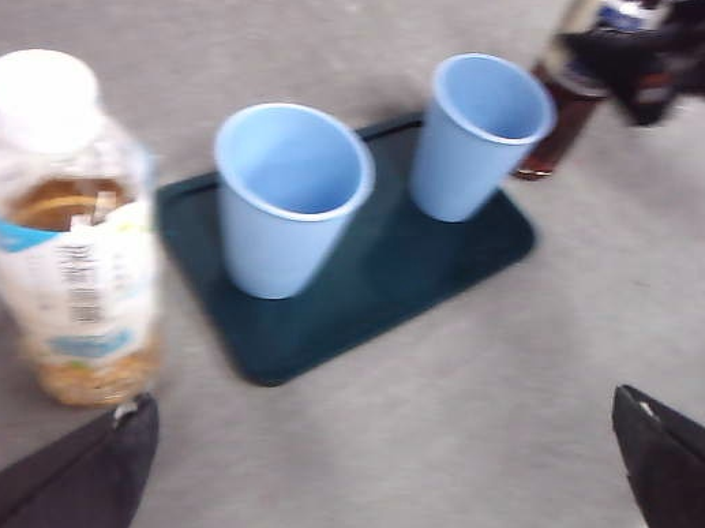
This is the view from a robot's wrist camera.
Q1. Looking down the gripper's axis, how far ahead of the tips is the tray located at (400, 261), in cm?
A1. 32 centimetres

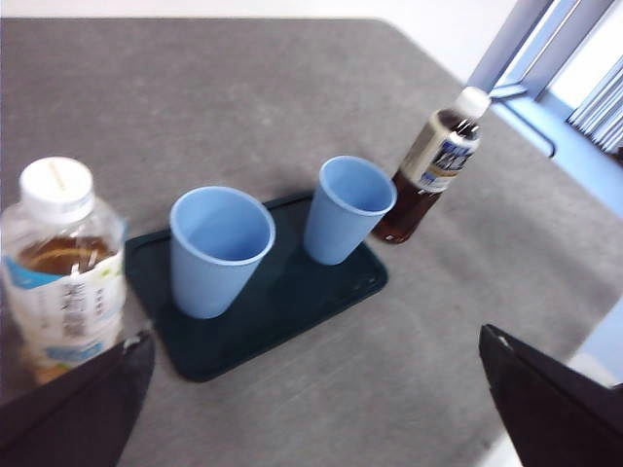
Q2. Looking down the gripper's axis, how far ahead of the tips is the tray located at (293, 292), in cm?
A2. 32 centimetres

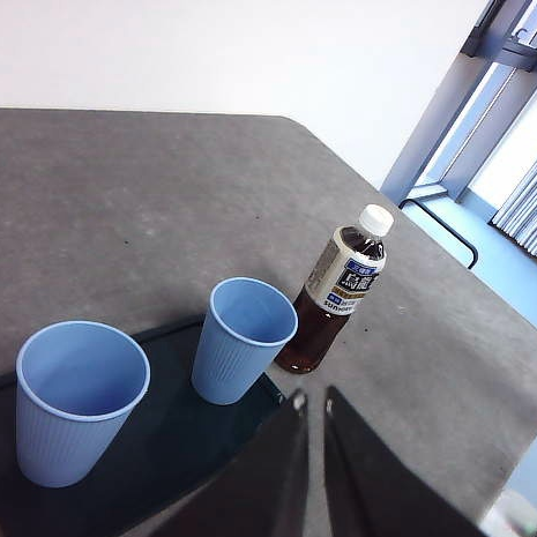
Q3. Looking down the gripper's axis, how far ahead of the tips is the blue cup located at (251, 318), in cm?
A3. 36 centimetres

